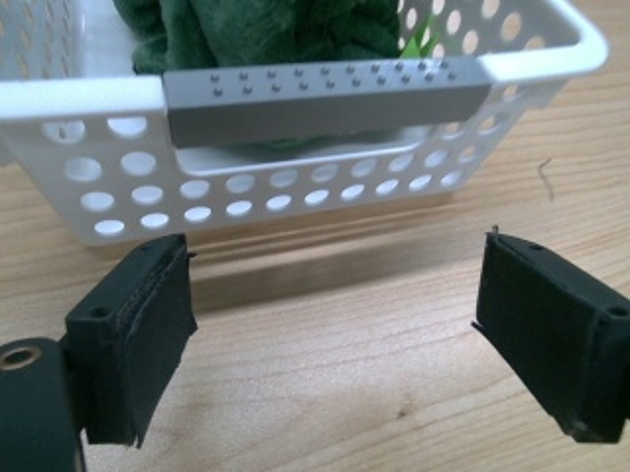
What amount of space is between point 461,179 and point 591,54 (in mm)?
64

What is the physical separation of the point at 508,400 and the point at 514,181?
0.101 meters

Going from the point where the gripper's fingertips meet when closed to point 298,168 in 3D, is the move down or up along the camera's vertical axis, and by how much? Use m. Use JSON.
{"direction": "up", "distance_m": 0.029}

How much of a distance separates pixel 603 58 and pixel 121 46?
0.200 metres

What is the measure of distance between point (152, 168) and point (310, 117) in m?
0.048

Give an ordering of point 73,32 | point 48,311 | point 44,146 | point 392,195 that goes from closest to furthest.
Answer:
point 44,146 → point 48,311 → point 392,195 → point 73,32

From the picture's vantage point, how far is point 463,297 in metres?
0.162

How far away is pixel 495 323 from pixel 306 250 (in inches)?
3.12

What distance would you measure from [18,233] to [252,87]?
11.1 cm

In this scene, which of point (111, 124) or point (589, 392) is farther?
point (111, 124)

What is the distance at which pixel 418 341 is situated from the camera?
14.9cm

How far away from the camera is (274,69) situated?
96 mm

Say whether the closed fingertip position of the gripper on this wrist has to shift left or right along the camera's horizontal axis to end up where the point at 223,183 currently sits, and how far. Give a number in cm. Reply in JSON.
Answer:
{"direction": "left", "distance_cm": 3.2}

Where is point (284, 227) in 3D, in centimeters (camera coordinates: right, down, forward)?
(-1.2, -0.3, 16.7)

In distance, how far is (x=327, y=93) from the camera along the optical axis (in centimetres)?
9.7

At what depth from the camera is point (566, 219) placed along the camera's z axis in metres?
0.192

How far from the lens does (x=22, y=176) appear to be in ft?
0.523

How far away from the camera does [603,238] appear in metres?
0.189

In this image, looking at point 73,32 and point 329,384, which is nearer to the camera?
point 329,384

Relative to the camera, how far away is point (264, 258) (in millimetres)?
158

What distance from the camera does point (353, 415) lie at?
0.132 m

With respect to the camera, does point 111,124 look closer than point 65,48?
Yes

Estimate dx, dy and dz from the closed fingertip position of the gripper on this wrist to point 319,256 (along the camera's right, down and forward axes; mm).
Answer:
(-2, 0, 48)

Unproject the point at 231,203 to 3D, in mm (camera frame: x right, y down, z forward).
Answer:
(-28, -11, 143)

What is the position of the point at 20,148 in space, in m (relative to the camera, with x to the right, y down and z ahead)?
(-0.067, -0.020, 0.094)

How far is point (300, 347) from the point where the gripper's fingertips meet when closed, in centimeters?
4.1

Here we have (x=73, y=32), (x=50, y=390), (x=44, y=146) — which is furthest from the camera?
(x=73, y=32)
